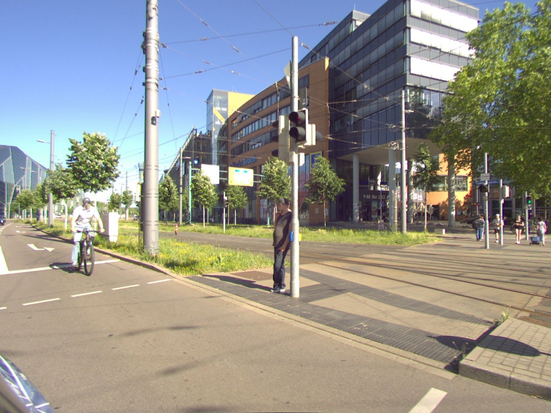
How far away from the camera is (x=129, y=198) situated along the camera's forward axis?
208 feet

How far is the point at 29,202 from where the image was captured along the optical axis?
65.2 m

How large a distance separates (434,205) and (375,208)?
26.3m

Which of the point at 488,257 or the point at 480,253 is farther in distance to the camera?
the point at 480,253

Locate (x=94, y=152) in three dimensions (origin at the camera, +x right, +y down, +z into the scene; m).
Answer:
(-9.93, -2.90, 19.25)

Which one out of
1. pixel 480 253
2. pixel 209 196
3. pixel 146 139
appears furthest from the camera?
pixel 209 196

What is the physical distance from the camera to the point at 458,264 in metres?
11.5

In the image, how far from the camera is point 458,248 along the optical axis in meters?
16.9

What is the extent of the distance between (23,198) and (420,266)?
74279 millimetres

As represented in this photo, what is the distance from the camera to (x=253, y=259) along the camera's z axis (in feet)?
38.8

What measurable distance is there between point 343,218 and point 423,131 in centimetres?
1853

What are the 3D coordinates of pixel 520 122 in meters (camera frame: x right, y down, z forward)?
(17.89, -5.94, 24.50)

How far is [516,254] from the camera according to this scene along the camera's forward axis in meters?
14.5

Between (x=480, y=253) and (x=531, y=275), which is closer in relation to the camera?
(x=531, y=275)

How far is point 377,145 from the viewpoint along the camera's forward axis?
41.7 metres

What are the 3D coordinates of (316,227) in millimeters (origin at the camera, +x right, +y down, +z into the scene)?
(5780, 2800, 47221)

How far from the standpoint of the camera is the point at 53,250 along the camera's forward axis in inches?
605

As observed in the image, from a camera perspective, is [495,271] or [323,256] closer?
[495,271]

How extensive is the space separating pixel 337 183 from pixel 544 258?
26.1 meters

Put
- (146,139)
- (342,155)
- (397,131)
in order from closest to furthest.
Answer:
(146,139), (397,131), (342,155)

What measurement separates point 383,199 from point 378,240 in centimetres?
3131

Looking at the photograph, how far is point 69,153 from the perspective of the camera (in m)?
19.5

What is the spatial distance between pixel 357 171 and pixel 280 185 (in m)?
21.2
